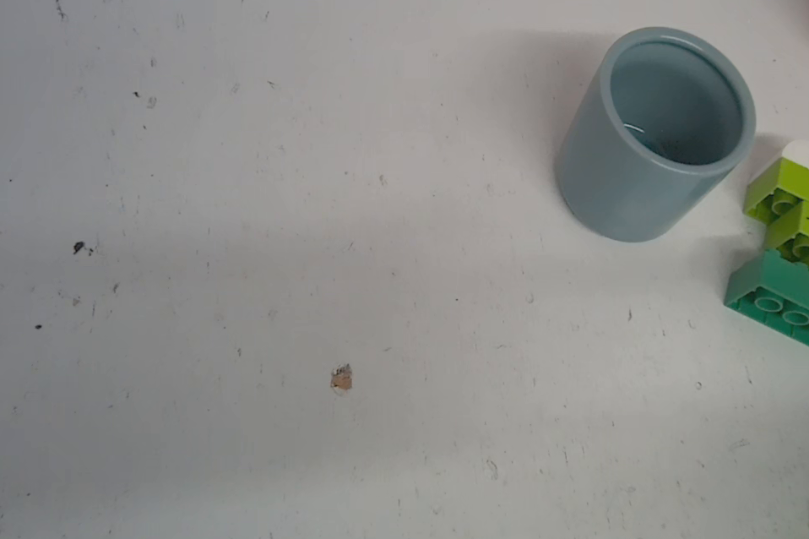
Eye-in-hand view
In reality, the upright grey-blue cup is 71 mm wide.
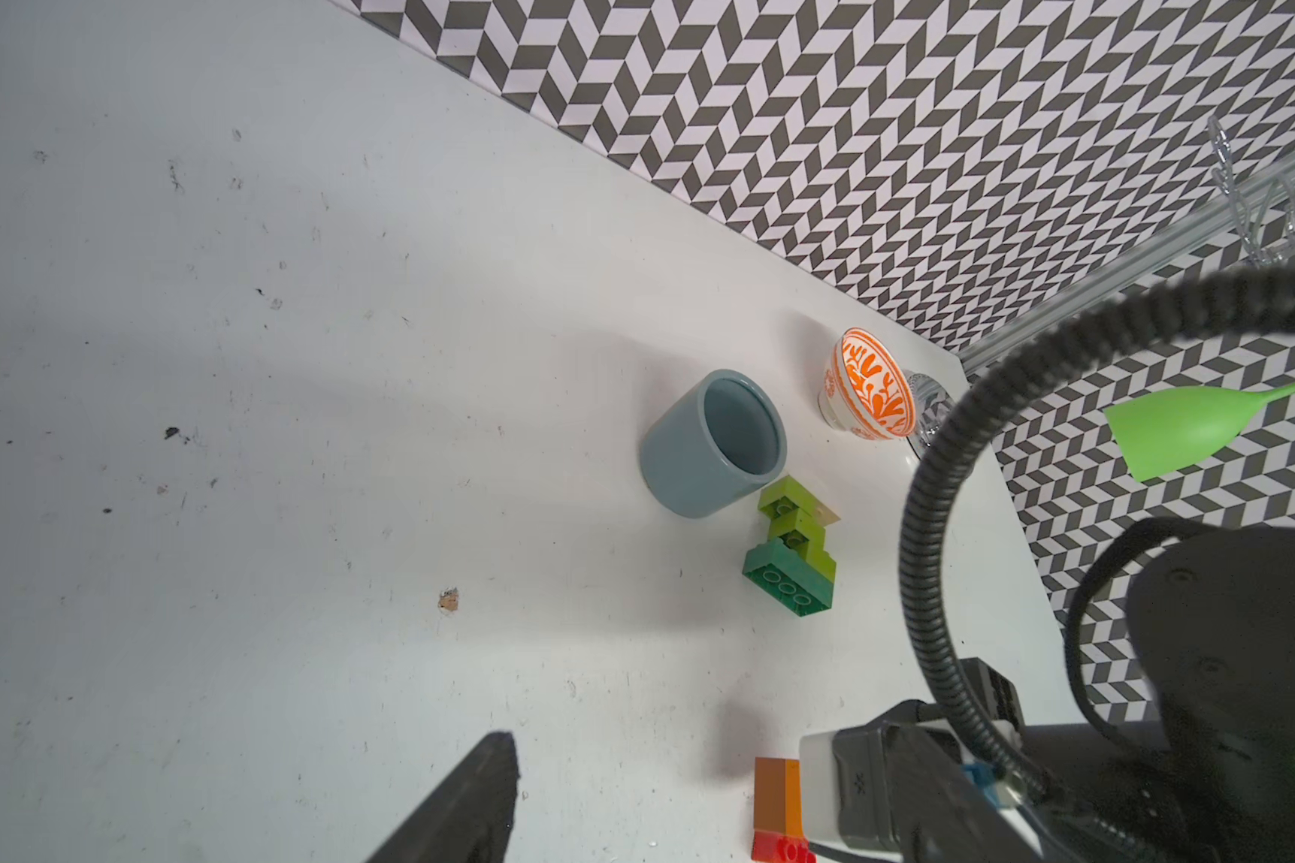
In reality, the grey-blue cup is 71 mm wide.
